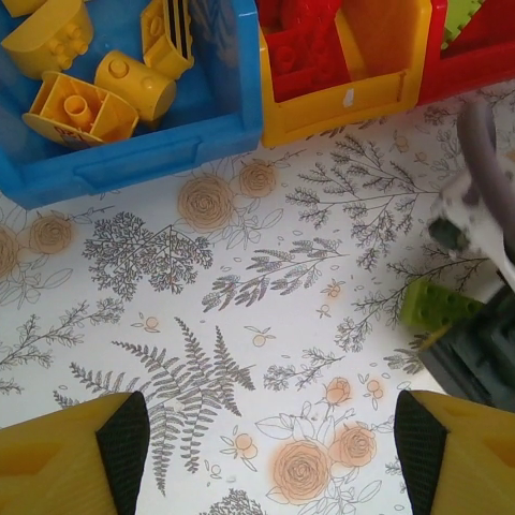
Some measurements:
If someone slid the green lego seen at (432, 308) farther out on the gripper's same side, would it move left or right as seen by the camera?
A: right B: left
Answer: A: right
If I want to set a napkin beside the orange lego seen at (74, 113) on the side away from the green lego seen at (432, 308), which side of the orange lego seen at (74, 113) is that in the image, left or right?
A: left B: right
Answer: A: left
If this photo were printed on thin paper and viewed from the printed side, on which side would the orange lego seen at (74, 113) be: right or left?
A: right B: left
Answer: B: left
